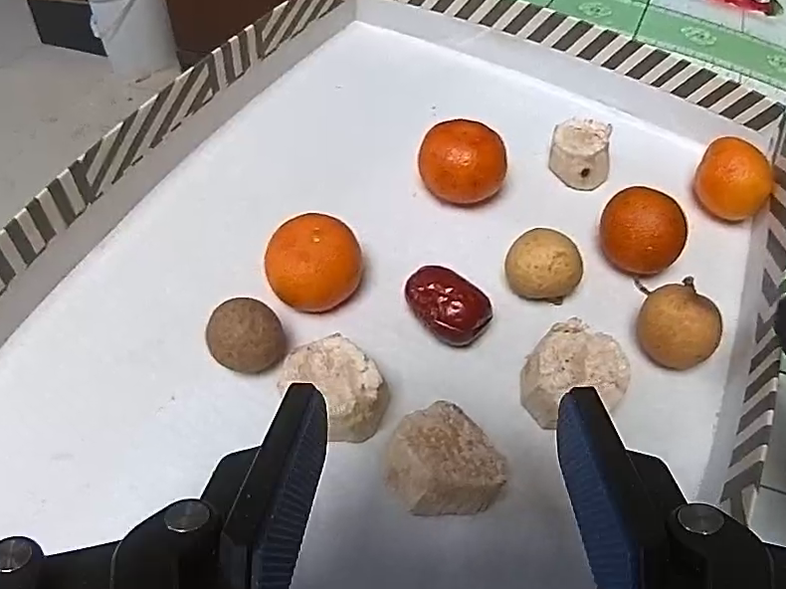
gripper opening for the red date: 1.8 centimeters
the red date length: 2.7 centimeters
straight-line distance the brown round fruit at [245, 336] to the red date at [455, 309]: 6.2 centimeters
